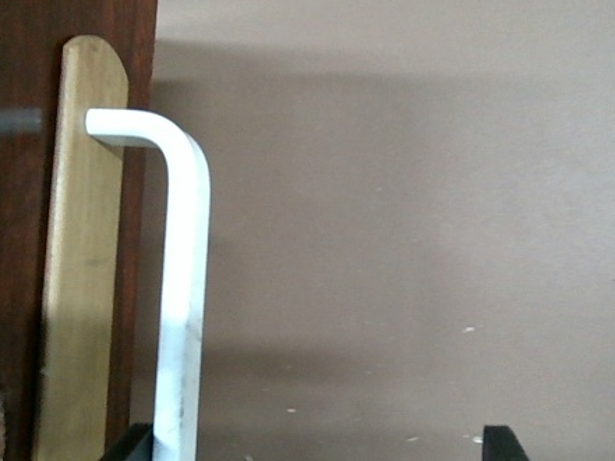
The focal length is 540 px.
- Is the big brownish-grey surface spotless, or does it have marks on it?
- It has a few small pale marks
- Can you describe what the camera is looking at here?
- A white bent handle is attached to a light wooden strip with a rounded end, which sits against dark reddish-brown wood on the left. The rest of the view is a plain brownish-grey surface with soft shadows and a few small pale marks. Dark gripper tips poke in along the bottom edge.
- What depth would a depth sensor at the camera report for the spot at <354, 421> (m)?
- approximately 0.275 m
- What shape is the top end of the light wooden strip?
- Rounded
